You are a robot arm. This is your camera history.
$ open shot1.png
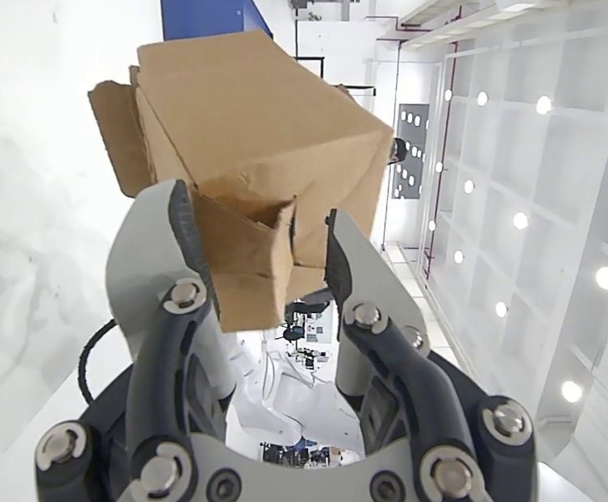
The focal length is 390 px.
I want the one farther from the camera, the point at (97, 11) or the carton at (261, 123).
point at (97, 11)
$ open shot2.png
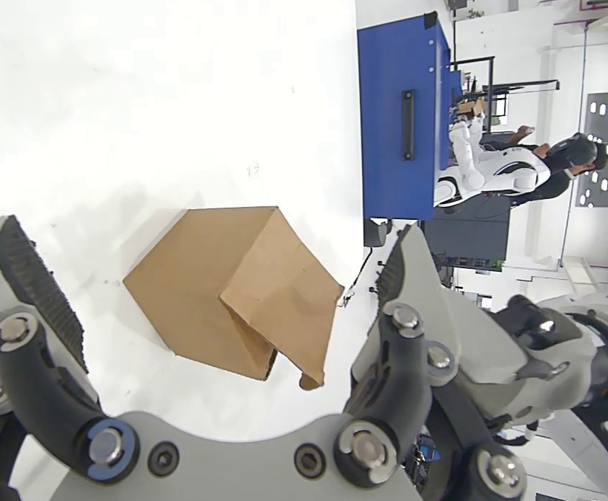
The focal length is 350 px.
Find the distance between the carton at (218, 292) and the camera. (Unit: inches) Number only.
7.1
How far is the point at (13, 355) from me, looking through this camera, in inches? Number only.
2.4
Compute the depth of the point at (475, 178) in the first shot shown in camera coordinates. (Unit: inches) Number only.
247.2
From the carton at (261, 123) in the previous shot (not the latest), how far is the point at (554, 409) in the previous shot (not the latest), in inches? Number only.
231.5
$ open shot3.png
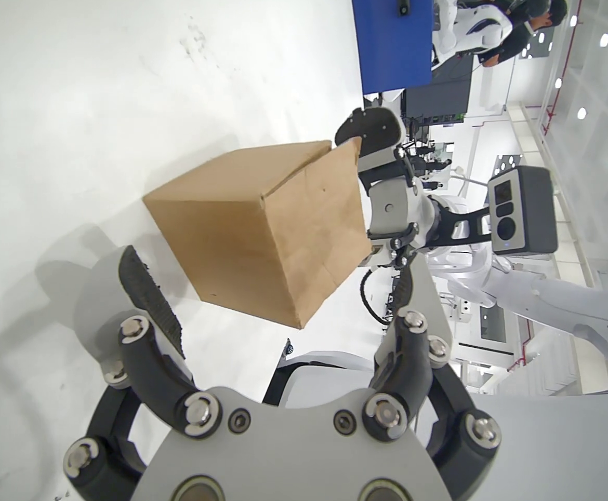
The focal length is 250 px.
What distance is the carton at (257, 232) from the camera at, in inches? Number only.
4.1
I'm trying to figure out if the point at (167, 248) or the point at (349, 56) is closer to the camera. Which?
point at (167, 248)
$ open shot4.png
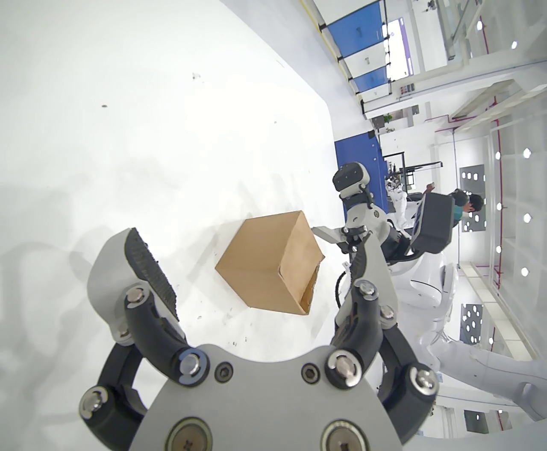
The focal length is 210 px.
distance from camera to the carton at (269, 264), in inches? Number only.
7.4
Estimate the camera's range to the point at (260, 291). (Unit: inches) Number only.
8.5
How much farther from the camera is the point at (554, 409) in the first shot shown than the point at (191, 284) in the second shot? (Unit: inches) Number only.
179.1
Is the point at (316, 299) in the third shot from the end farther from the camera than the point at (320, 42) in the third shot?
nope
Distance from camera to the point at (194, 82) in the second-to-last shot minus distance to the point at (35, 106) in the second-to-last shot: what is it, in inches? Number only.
2.6
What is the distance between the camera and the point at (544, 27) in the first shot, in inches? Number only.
182.4
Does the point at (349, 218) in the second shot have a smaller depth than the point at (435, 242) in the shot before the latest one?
nope
